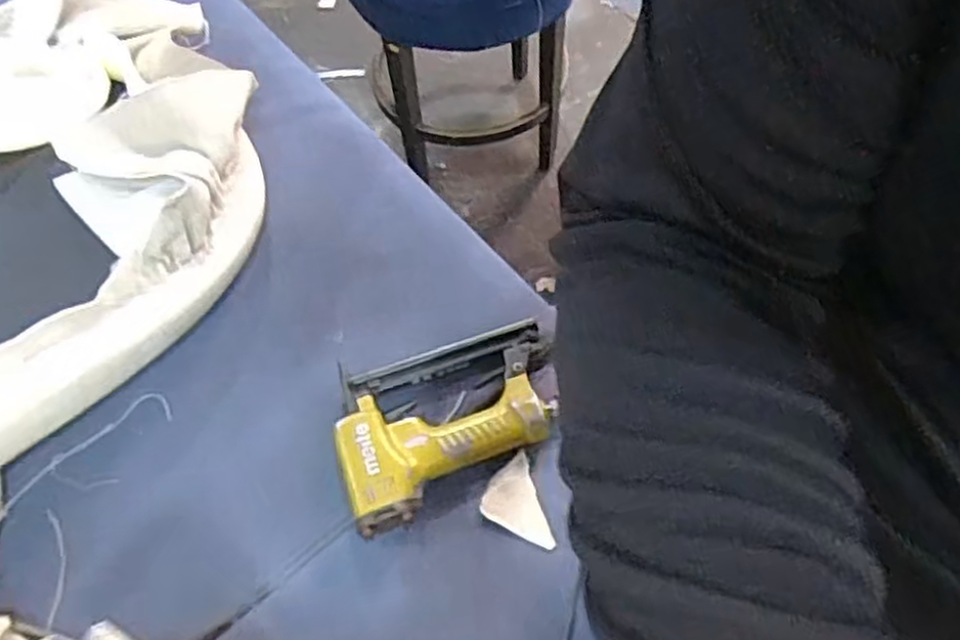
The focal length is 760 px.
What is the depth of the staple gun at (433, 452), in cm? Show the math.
Endpoints: (342, 473), (554, 404)
Real size ≈ 18.7 cm
Size in the image = sqrt((554 - 342)^2 + (473 - 404)^2) = 223 px
Depth = focal length * real size / size in the image = 760 * 18.7 / 223 = 63.7 cm
